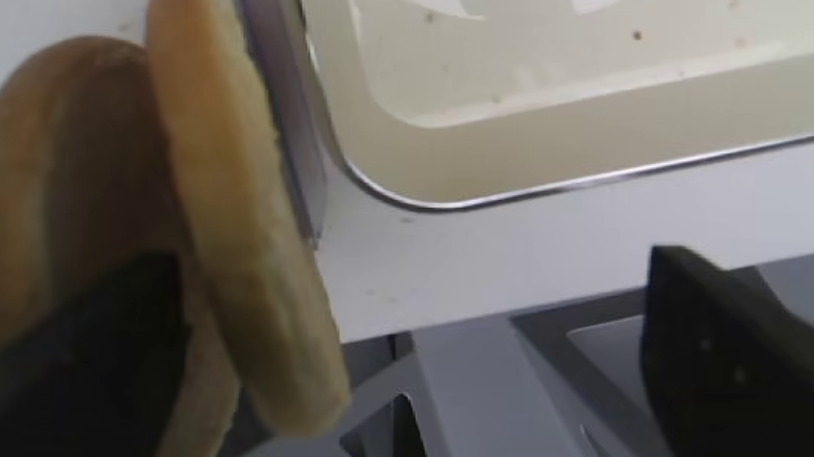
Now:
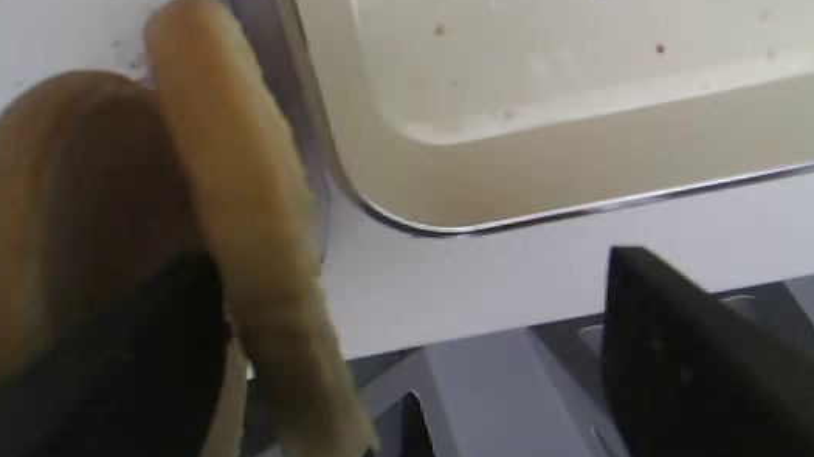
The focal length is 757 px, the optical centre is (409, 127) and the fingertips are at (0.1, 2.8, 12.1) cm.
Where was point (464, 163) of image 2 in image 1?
[454, 143]
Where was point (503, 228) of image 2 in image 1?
[491, 202]
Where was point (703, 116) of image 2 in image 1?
[676, 101]
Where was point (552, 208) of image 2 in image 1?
[536, 184]
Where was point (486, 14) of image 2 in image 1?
[471, 4]
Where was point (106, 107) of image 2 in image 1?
[121, 71]
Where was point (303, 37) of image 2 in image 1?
[301, 18]
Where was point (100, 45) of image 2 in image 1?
[108, 27]
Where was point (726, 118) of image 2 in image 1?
[699, 102]
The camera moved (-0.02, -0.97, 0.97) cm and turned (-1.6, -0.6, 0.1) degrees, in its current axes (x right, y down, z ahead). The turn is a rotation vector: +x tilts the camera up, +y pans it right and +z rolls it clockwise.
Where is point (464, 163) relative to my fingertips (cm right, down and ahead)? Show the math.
Same point in image 1: (454, 143)
Lens distortion: small
Without the rotation = (454, 143) rotated by (1.6, 0.6, -0.1) degrees = (462, 122)
Disparity in y = 122 - 163 = -41 px
Pixels from centre = 122 - 127 = -5 px
Depth = (focal length * move down - pixels from centre * move ahead) / disparity = (757 * (-0.97) - (-5) * 0.97) / (-41) = (-734.29 - (-4.85)) / (-41) = -729.44 / (-41) = 17.8 cm
Right of the camera = (x - centre x) * depth / focal length = (464 - 409) * 17.8 / 757 = 1.3 cm
Down from the camera = (y - centre y) * depth / focal length = (163 - 127) * 17.8 / 757 = 0.8 cm
From the fingertips = (right, down, depth) - fingertips = (1.3, 0.8, 17.8) - (0.1, 2.8, 12.1) = (1.2, -2.0, 5.7) cm
Is that point where the fingertips would close? no
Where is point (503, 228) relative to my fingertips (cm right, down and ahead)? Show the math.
Same point in image 1: (491, 202)
Lens distortion: small
Without the rotation = (491, 202) rotated by (1.6, 0.6, -0.1) degrees = (499, 181)
Disparity in y = 181 - 228 = -47 px
Pixels from centre = 181 - 127 = 54 px
Depth = (focal length * move down - pixels from centre * move ahead) / disparity = (757 * (-0.97) - 54 * 0.97) / (-47) = (-734.29 - 52.38) / (-47) = -786.67 / (-47) = 16.7 cm
Right of the camera = (x - centre x) * depth / focal length = (503 - 409) * 16.7 / 757 = 2.1 cm
Down from the camera = (y - centre y) * depth / focal length = (228 - 127) * 16.7 / 757 = 2.2 cm
From the fingertips = (right, down, depth) - fingertips = (2.1, 2.2, 16.7) - (0.1, 2.8, 12.1) = (2.0, -0.6, 4.6) cm
Is that point where the fingertips would close? no
